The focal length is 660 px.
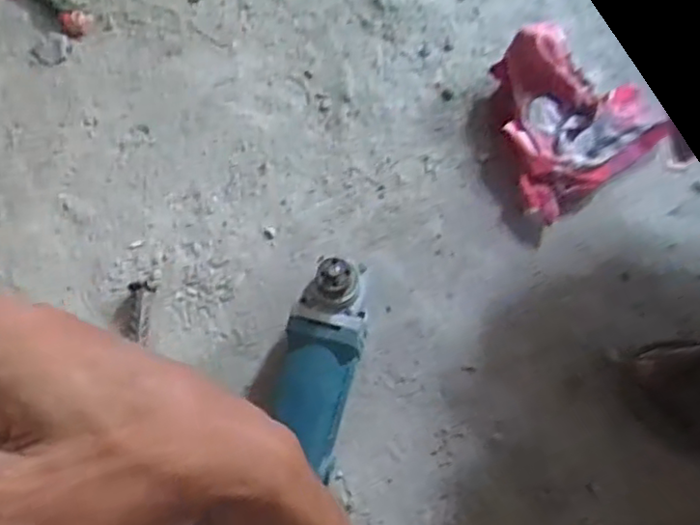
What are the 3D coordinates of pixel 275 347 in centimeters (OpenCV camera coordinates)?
(-6.8, 7.8, 60.4)

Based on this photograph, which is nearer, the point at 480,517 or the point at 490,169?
the point at 480,517

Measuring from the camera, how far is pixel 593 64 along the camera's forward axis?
778 millimetres

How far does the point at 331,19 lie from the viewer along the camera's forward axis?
2.466 ft

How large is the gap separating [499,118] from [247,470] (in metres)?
0.554

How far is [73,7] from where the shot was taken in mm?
745

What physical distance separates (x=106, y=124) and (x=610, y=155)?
1.715 feet

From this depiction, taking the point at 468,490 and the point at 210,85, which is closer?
the point at 468,490

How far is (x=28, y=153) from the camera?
0.686 meters

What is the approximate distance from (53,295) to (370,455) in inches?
13.10

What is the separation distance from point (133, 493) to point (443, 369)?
17.57 inches

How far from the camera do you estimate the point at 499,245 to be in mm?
650

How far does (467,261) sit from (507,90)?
182mm

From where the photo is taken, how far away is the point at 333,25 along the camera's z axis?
749mm

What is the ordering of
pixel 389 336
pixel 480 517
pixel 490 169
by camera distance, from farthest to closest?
pixel 490 169
pixel 389 336
pixel 480 517

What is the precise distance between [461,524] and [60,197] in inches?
19.38

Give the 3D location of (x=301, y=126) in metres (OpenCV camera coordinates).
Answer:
(-0.051, -0.144, 0.704)

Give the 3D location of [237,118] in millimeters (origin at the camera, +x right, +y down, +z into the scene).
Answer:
(-120, -153, 705)

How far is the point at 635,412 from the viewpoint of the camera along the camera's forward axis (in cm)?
61.6

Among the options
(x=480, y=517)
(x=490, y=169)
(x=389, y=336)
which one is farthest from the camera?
(x=490, y=169)

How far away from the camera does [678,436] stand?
622 millimetres

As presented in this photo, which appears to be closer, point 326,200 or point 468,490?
point 468,490

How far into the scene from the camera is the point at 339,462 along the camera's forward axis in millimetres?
573
